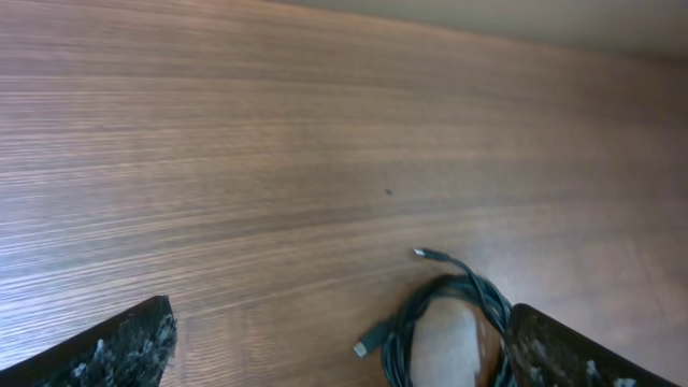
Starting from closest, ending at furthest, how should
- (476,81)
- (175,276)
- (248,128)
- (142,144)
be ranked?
1. (175,276)
2. (142,144)
3. (248,128)
4. (476,81)

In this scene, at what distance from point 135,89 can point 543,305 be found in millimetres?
397

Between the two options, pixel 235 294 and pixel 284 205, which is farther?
pixel 284 205

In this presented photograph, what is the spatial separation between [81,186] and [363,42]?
0.285m

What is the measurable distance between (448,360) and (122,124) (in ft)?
0.998

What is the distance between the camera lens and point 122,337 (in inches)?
2.89

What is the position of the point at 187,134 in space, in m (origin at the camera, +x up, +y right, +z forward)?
(0.045, -0.120, 0.265)

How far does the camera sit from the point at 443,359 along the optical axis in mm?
271

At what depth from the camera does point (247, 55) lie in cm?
31.0

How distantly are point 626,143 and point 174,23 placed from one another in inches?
22.63

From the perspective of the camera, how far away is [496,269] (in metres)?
0.321

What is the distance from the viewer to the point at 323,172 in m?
0.294

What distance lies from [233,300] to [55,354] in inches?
7.05

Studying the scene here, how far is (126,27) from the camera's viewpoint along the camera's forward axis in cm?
27.8

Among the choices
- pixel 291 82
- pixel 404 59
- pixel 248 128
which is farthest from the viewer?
pixel 404 59

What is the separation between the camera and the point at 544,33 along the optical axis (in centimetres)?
49.3

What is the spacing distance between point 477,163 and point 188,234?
0.282 metres

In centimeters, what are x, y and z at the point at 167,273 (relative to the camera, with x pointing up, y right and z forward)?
(-5.2, -11.6, 22.6)

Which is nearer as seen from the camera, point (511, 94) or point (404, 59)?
point (404, 59)

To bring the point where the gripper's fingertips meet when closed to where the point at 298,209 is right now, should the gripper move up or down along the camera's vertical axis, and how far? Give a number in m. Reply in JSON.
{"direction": "up", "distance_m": 0.022}

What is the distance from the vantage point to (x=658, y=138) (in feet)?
1.699

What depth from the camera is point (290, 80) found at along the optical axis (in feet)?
1.039

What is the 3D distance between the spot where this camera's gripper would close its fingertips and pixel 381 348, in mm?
179

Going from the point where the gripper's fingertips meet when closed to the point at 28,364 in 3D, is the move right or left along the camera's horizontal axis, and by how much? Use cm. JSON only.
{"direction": "left", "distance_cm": 5.2}

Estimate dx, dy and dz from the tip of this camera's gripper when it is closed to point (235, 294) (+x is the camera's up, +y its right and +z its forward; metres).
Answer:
(-0.034, -0.073, 0.141)

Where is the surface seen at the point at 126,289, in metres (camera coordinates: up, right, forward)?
(-0.059, -0.136, 0.215)

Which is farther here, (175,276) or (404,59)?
(404,59)
